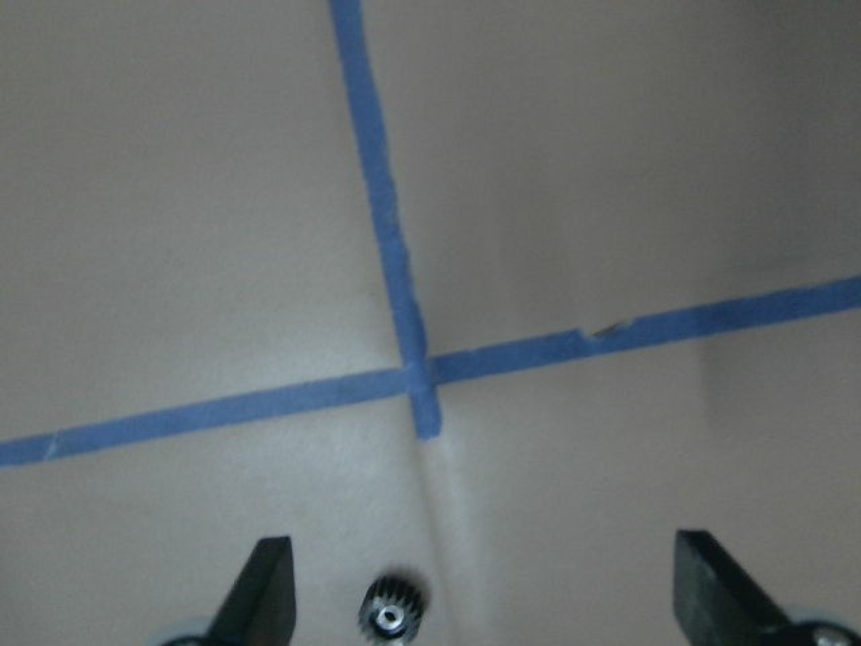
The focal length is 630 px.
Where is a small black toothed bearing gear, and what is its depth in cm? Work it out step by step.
Position in the image: (393, 606)
Endpoints: (359, 610), (423, 610)
Span in pixels = 423 - 359 = 64 px
Actual span: about 2.3 cm
Depth = focal length * actual span / span in pixels = 630 * 2.3 / 64 = 22.6 cm
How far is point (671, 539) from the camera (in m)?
0.211
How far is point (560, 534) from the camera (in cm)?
21.4
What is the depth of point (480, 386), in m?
0.209
